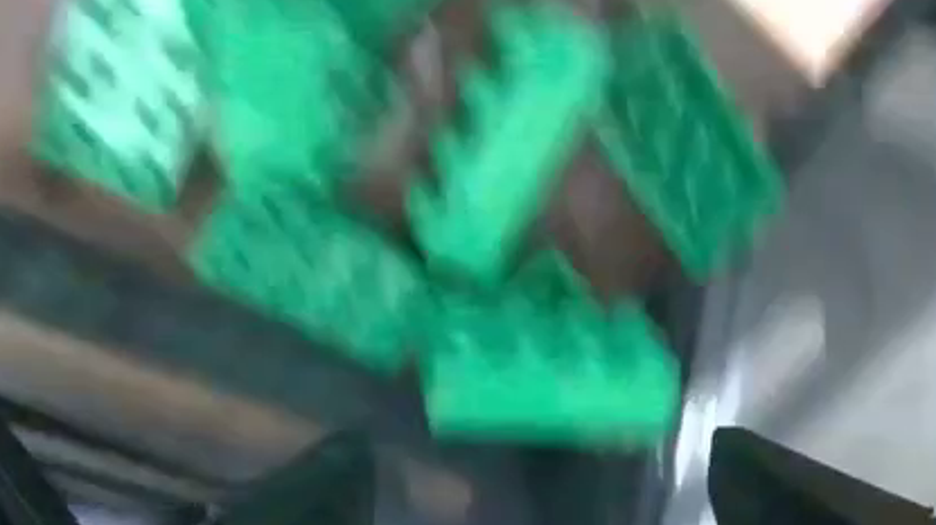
By how much, and which way, is the green block near <693, 163> off to the side of the gripper?
A. left by 4.9 cm
B. right by 4.9 cm
Answer:
B. right by 4.9 cm
Tell me how far the end effector's fingertips are from the green slope brick near <301, 262>.
A. 2.3 cm
B. 5.0 cm
C. 11.0 cm
Answer:
C. 11.0 cm
What forward advance puts the fingertips level with the green block near <693, 163>?
A. 5.1 cm
B. 10.4 cm
Answer:
B. 10.4 cm
